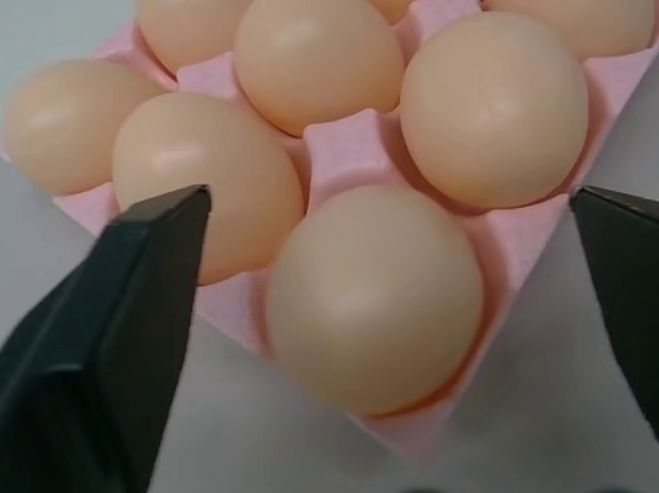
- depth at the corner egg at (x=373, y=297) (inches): 4
